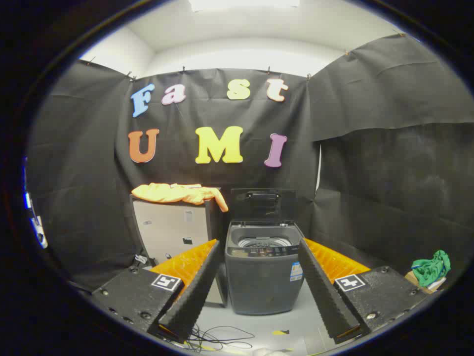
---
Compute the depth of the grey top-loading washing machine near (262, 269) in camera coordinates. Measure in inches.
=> 22.3
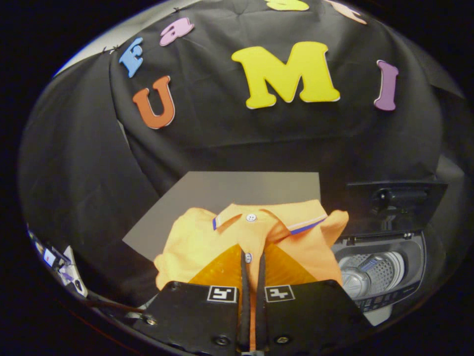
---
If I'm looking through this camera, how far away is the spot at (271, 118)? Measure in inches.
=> 23.2
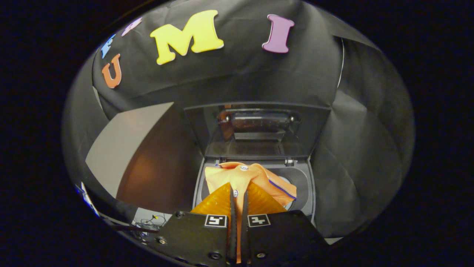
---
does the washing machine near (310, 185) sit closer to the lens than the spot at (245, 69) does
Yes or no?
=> yes
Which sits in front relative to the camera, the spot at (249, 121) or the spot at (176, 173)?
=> spot at (249, 121)
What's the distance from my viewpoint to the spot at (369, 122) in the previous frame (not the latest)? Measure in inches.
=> 17.5
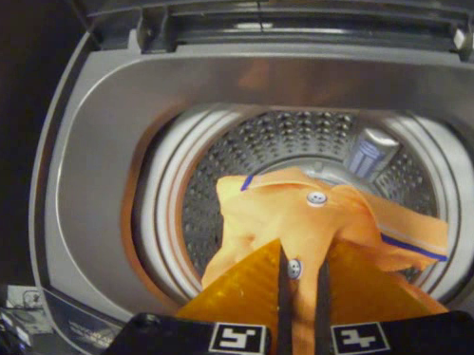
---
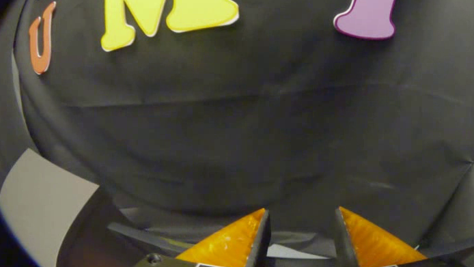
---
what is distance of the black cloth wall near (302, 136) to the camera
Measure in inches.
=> 19.2
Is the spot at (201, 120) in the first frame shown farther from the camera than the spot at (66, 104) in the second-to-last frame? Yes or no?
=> yes
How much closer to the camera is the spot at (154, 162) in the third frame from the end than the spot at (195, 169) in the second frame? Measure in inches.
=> 26.7
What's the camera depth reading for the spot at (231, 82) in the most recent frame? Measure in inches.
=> 18.0
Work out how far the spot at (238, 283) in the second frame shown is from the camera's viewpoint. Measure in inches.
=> 3.0
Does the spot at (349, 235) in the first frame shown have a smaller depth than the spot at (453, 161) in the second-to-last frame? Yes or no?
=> no
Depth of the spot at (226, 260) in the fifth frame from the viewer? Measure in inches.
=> 3.5
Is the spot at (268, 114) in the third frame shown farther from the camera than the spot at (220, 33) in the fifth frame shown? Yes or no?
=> no
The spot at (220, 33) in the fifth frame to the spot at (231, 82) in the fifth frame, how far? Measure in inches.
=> 4.7
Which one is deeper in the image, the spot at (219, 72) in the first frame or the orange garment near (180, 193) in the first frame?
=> spot at (219, 72) in the first frame
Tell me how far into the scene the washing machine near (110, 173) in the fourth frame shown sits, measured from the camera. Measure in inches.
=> 8.9
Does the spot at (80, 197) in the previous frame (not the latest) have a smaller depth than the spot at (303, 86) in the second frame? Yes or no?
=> yes
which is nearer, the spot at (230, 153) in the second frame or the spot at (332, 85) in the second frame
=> spot at (332, 85) in the second frame
